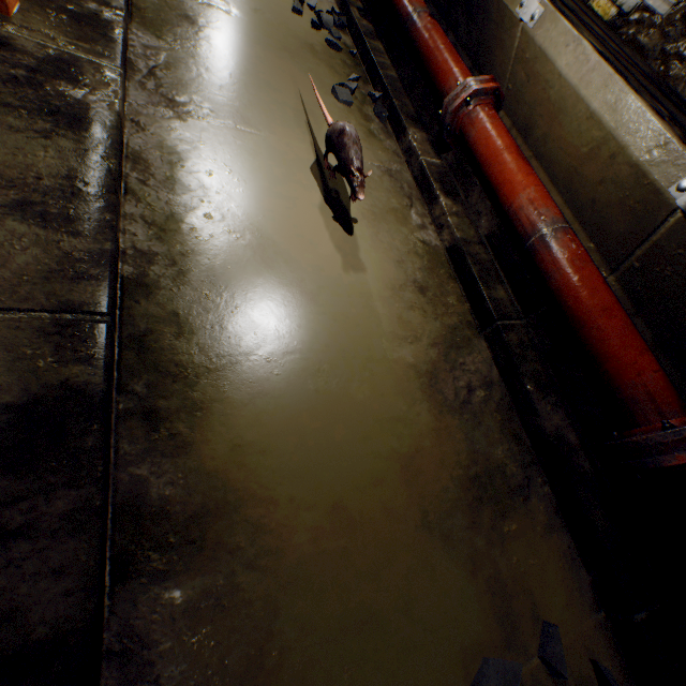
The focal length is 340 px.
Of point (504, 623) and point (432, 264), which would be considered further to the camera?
point (432, 264)

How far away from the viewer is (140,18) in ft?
6.32

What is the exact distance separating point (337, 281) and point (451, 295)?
702mm

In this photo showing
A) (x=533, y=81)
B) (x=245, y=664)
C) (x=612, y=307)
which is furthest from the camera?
(x=533, y=81)

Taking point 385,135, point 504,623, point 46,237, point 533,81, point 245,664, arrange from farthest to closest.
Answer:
point 385,135, point 533,81, point 504,623, point 46,237, point 245,664

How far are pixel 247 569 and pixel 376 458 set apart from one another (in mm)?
541

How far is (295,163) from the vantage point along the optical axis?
1.88 meters

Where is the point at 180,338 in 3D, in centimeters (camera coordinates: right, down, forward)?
(-56, -2, 118)

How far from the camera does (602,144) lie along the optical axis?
142 cm

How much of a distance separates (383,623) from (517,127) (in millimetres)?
2426

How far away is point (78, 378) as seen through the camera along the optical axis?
890 mm

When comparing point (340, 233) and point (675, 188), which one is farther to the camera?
point (340, 233)

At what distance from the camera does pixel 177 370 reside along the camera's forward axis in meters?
1.12

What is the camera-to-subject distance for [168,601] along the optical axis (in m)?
0.86

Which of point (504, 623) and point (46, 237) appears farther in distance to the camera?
point (504, 623)

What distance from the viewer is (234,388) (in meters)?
1.17

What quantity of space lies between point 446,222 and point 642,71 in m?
1.32

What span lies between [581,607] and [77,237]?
2.22m

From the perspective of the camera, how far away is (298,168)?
187cm

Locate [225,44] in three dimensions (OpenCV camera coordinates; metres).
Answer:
(-0.74, -1.88, 2.16)

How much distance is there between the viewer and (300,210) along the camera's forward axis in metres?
1.72

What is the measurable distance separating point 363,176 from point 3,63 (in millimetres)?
1386

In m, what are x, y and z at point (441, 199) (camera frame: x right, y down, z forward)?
(0.60, -0.88, 2.10)
